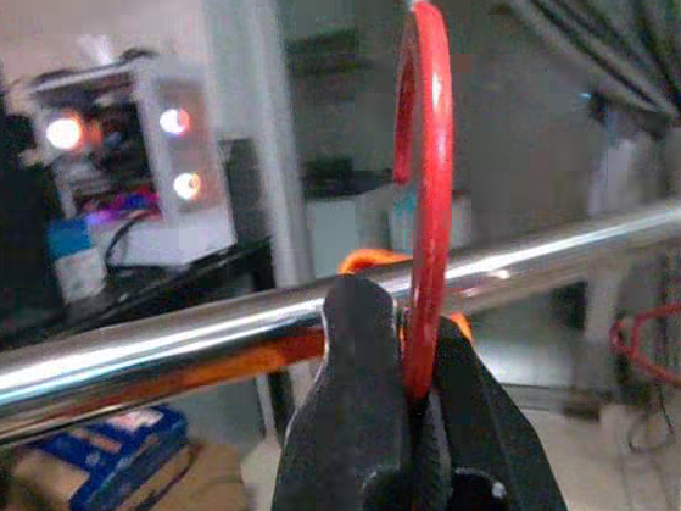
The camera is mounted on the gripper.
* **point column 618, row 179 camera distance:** 117.8 centimetres
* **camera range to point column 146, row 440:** 89.1 centimetres
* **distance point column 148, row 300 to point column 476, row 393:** 98.5 centimetres
